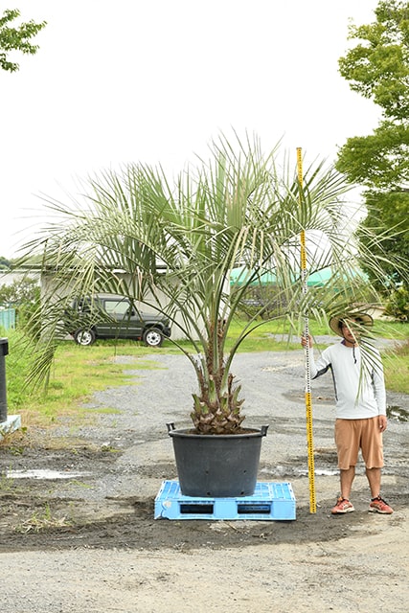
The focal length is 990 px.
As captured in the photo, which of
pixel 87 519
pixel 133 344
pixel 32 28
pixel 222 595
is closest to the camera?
pixel 222 595

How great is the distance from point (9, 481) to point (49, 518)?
6.05 feet

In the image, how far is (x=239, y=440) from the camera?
853 cm

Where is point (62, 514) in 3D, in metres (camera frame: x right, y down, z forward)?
(-1.19, 1.75, 8.34)

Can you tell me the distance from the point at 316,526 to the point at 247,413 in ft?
25.7

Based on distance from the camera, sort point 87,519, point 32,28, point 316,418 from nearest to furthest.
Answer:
point 87,519
point 316,418
point 32,28

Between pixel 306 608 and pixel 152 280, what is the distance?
12.8 feet

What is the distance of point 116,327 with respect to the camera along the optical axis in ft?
29.9

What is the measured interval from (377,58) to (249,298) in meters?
20.8

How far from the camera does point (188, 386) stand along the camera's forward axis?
795 inches

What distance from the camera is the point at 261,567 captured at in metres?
6.60

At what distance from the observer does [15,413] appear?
14727 millimetres

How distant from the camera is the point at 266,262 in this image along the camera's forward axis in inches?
332

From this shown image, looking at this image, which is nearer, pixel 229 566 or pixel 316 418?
pixel 229 566

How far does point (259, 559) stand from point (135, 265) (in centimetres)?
310

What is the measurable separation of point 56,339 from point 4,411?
147 inches

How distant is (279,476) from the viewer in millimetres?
10195

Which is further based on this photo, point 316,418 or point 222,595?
point 316,418

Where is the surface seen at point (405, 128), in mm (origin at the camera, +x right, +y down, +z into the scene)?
(5623, -4967, 27719)

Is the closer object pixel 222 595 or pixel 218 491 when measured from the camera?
pixel 222 595

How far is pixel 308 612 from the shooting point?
554 centimetres

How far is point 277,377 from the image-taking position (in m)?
22.5

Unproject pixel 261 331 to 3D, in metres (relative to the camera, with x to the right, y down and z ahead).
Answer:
(2.61, 1.17, 45.72)
